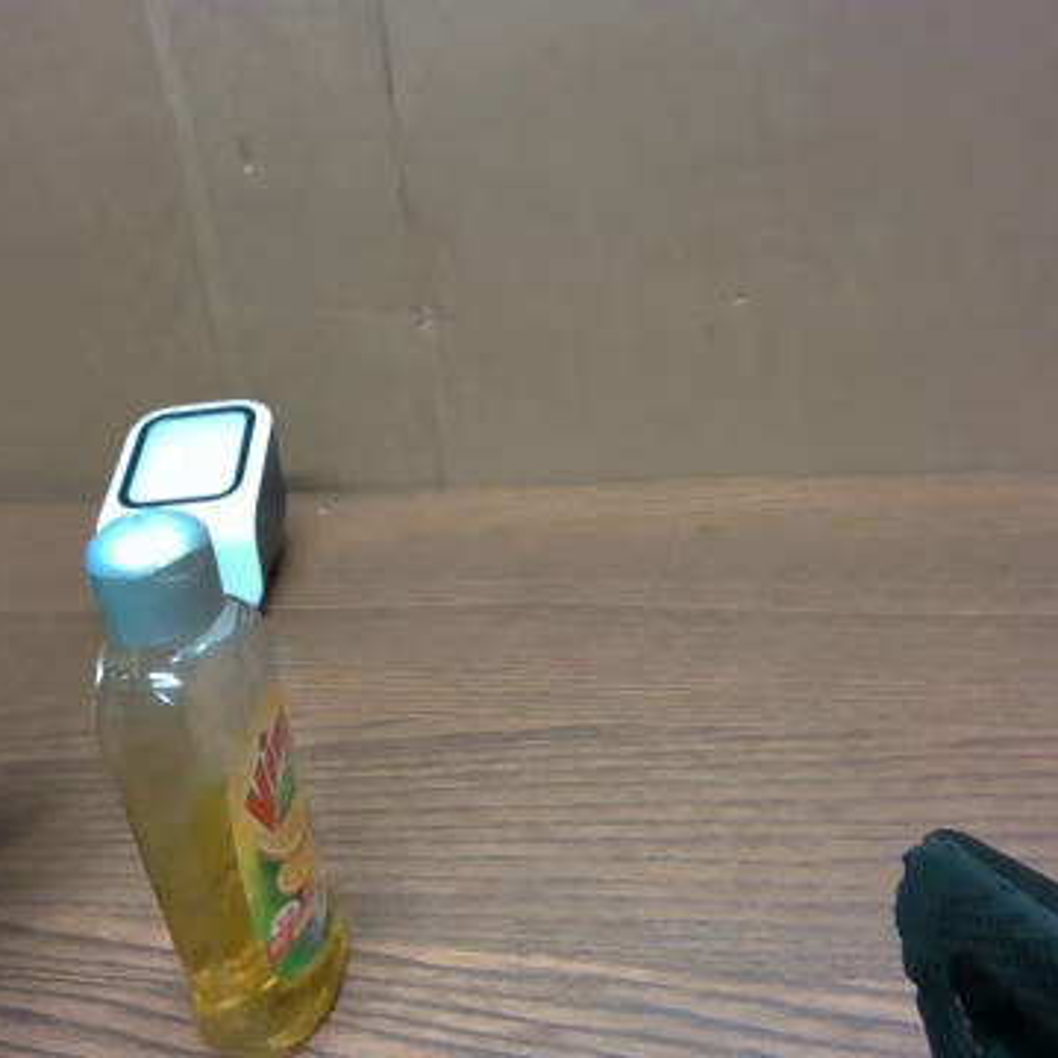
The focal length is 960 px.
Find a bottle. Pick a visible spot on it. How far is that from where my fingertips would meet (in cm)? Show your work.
Where the fingertips would meet: at (445, 873), depth: about 9.5 cm
Bottle: at (192, 706), depth: about 24.2 cm
Forward = object depth - fingertip depth = 24.2 - 9.5 = 14.7 cm
Right of the fingertips: about -6.4 cm
Down from the fingertips: about 1.2 cm
Straight-line distance = sqrt(forward^2 + right^2 + down^2) = sqrt(14.7^2 + (-6.4)^2 + 1.2^2) = 16.1 cm
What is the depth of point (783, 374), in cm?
57.7
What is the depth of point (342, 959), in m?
0.302
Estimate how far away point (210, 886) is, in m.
0.255
